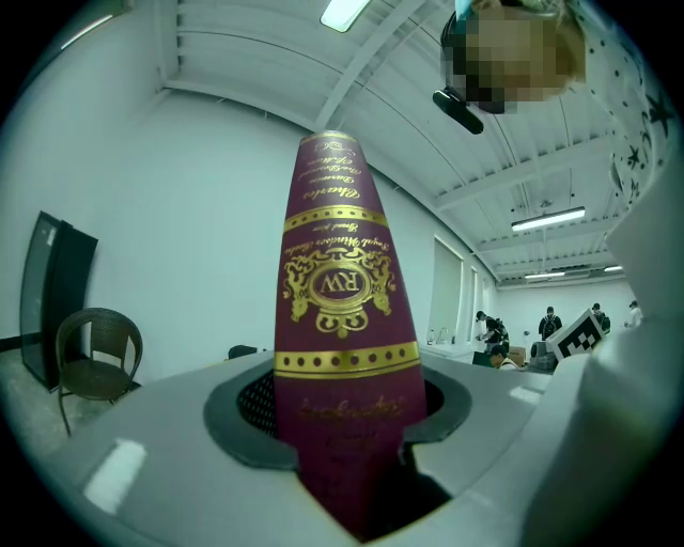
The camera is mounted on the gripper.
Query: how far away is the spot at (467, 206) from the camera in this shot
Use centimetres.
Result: Approximately 199.3 centimetres
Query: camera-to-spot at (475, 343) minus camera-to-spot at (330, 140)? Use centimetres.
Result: Approximately 301.4 centimetres
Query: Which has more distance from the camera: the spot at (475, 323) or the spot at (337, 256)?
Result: The spot at (475, 323)
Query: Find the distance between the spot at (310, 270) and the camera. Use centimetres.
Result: Approximately 7.5 centimetres
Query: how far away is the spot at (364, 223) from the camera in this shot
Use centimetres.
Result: Approximately 8.5 centimetres
